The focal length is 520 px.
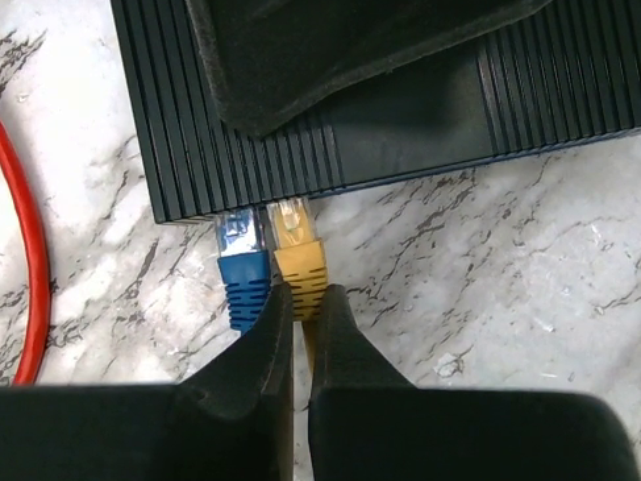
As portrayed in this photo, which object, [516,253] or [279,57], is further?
[516,253]

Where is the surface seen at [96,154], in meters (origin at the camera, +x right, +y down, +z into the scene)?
(-0.070, -0.027, 0.163)

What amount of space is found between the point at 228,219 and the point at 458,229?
0.069m

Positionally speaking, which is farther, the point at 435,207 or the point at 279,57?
the point at 435,207

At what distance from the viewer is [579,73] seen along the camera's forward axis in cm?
12.8

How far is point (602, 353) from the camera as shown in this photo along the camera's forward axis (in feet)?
0.507

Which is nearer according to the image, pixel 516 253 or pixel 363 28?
pixel 363 28

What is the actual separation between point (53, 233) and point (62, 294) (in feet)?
0.064

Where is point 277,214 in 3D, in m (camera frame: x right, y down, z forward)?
(-0.012, -0.007, 0.144)

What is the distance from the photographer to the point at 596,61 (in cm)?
12.6

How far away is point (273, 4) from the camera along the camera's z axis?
0.304 feet

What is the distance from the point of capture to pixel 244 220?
144 mm

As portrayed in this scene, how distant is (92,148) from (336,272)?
86 millimetres

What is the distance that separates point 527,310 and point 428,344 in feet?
0.104

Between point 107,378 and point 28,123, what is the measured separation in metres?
0.085

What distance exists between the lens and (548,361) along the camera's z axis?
15.6 centimetres

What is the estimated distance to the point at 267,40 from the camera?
10.1 cm

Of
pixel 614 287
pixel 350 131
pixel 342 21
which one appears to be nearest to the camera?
pixel 342 21

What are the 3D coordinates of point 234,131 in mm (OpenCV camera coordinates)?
(-22, -28, 132)

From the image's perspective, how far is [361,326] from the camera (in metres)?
0.160

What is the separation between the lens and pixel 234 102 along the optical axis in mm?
117

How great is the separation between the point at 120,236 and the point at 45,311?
0.033 meters

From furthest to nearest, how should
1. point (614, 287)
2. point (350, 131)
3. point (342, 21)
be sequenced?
1. point (614, 287)
2. point (350, 131)
3. point (342, 21)
